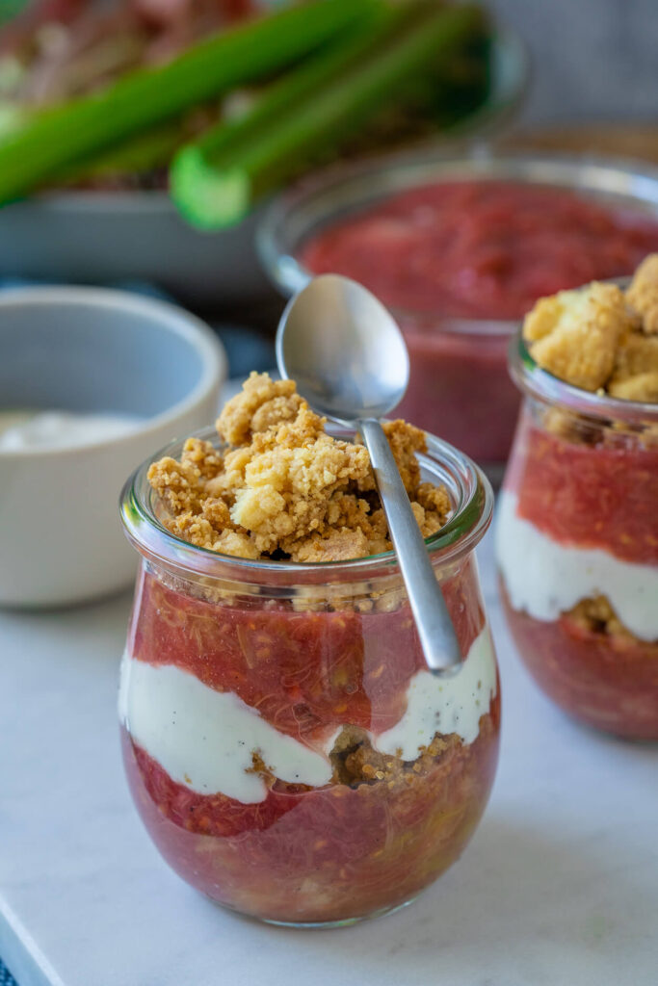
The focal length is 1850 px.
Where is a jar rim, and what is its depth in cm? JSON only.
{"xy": [351, 570], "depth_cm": 32.1}
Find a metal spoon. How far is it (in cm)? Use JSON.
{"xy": [359, 396], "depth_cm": 38.6}
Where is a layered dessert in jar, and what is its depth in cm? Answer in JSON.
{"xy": [301, 666], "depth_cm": 32.7}
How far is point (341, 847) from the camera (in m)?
0.338
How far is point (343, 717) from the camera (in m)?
0.328
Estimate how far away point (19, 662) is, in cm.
45.0
